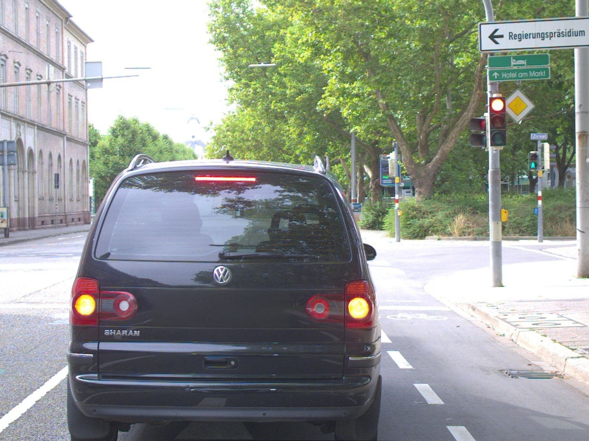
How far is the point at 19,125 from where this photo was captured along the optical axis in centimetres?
6317

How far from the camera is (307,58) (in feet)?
194

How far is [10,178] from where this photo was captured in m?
60.6

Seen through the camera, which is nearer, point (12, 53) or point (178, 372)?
point (178, 372)

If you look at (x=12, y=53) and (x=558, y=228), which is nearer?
(x=558, y=228)

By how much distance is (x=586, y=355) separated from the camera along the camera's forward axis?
11822 millimetres

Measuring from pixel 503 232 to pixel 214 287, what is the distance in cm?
3718

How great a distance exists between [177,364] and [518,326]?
8649 millimetres

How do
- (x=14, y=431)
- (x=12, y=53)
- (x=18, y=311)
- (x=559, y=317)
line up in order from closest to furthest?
(x=14, y=431)
(x=559, y=317)
(x=18, y=311)
(x=12, y=53)

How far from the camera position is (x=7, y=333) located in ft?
46.2

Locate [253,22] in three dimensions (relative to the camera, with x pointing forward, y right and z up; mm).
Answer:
(64795, -2130, 10099)

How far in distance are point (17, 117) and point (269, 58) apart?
13.4 m

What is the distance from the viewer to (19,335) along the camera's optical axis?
14.0m

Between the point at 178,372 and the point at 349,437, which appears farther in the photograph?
the point at 349,437

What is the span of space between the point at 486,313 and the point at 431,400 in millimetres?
7058

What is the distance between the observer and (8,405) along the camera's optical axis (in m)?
9.16

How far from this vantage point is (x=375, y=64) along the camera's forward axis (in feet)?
156

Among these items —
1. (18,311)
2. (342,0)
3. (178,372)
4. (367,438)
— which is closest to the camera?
(178,372)

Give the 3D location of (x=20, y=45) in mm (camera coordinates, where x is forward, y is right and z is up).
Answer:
(63651, -13854, 8809)

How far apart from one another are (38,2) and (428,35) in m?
34.0

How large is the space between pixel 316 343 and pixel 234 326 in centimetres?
43

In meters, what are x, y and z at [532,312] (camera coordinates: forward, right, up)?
(15.78, 2.97, -1.15)

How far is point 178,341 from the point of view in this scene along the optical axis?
255 inches
